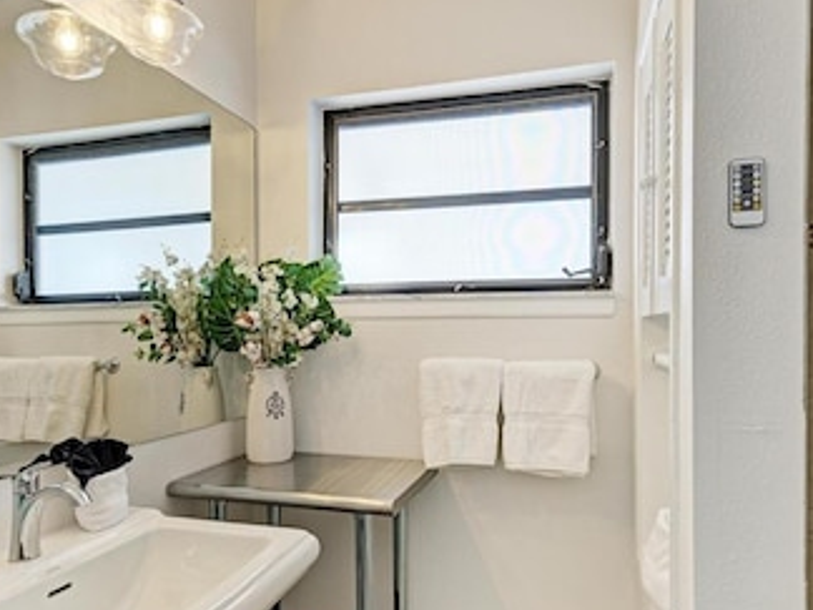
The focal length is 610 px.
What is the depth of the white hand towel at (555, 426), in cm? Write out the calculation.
Opposite edges: (549, 360), (549, 476)
Physical size ≈ 31.3 cm
Size in the image = 476 − 360 = 116 px
Depth = focal length × physical size / size in the image = 610 × 31.3 / 116 = 164.6 cm
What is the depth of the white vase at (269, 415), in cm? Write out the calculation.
Opposite edges: (269, 367), (269, 464)
Physical size ≈ 28.8 cm
Size in the image = 464 − 367 = 97 px
Depth = focal length × physical size / size in the image = 610 × 28.8 / 97 = 181.1 cm
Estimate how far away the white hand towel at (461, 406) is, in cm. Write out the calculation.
Opposite edges: (461, 357), (461, 466)
Physical size ≈ 30.4 cm
Size in the image = 466 − 357 = 109 px
Depth = focal length × physical size / size in the image = 610 × 30.4 / 109 = 170.1 cm
